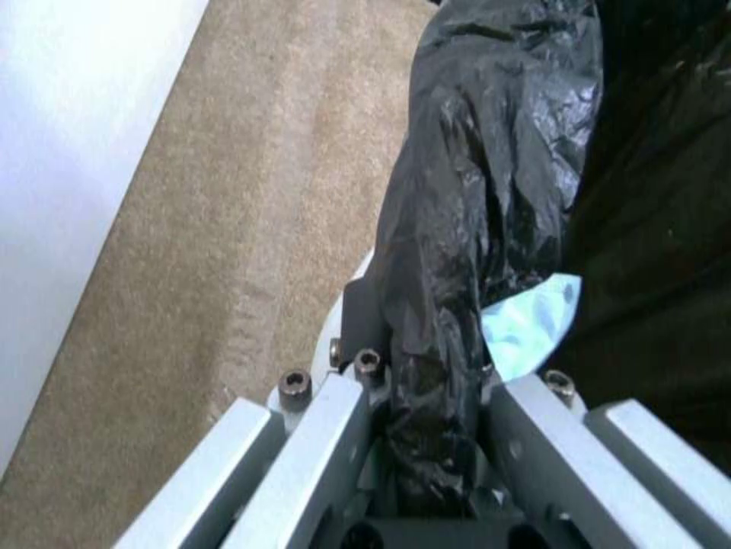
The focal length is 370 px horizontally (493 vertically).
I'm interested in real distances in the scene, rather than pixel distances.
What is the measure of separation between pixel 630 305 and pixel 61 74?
0.411m

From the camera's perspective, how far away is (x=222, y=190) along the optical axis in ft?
1.641

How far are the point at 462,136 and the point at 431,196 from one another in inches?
0.59

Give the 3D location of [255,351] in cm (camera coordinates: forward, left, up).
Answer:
(43.1, 12.7, -6.6)

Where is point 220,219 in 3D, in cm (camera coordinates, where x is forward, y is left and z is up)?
(48.3, 18.8, 5.5)

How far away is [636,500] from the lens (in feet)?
0.197

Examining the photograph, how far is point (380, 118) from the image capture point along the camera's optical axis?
2.181 feet

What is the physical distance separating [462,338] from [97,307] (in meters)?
0.434

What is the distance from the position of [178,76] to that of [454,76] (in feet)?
1.871

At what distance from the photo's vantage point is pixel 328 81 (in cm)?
65.7

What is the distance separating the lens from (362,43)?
73.5 cm

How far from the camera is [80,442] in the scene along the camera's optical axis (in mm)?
346

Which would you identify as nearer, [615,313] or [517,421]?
[517,421]

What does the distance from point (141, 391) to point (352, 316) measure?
356 mm

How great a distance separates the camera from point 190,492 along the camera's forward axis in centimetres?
6.7

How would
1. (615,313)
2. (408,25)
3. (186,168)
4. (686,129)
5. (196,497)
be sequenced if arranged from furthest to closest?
(408,25) → (186,168) → (615,313) → (686,129) → (196,497)

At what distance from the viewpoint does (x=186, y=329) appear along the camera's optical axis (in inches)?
16.39

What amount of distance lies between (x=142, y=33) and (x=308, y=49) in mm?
324

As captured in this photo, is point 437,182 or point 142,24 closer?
point 437,182

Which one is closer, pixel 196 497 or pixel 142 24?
pixel 196 497

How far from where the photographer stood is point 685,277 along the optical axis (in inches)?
7.19

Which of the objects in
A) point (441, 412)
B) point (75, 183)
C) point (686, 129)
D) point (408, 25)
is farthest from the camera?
point (408, 25)

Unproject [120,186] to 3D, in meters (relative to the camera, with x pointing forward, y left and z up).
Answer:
(0.419, 0.278, 0.076)
